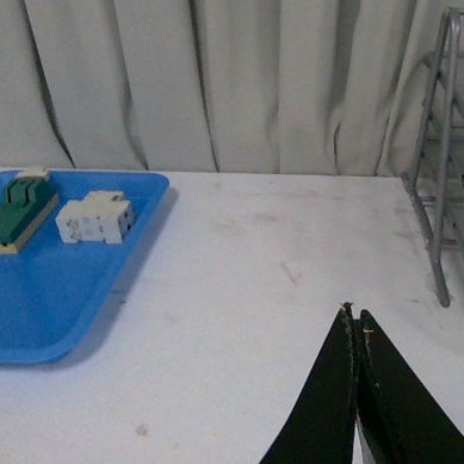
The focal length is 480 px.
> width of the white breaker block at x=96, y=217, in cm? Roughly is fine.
approximately 9 centimetres
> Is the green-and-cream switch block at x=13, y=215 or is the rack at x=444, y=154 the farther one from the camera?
the green-and-cream switch block
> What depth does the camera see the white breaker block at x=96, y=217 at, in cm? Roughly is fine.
approximately 56 centimetres
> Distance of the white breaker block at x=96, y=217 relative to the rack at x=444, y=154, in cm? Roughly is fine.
approximately 40 centimetres
